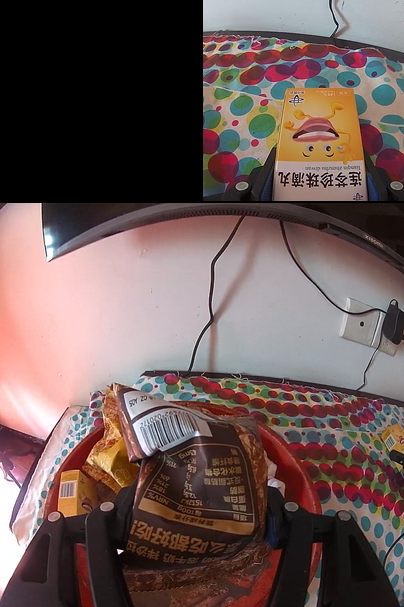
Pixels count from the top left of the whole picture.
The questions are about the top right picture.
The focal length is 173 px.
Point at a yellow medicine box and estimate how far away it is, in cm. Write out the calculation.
Location: (319, 147)
Edges: (277, 150), (362, 150)
Size in the image = 362 - 277 = 85 px
Actual size ≈ 5.4 cm
Depth = focal length · actual size / size in the image = 173 · 5.4 / 85 = 11.0 cm
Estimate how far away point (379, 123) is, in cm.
15.5
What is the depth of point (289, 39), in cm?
24.3
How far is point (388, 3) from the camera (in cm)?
19.1
